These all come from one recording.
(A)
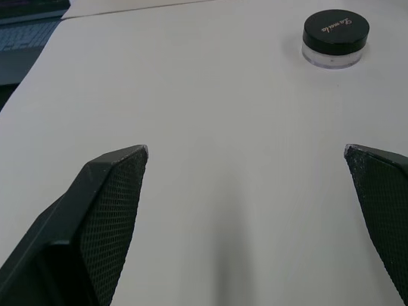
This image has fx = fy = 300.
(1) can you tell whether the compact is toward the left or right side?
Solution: Right.
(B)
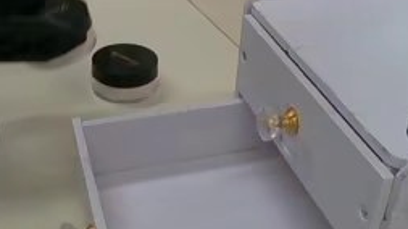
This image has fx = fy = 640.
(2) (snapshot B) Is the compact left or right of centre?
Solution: Left.
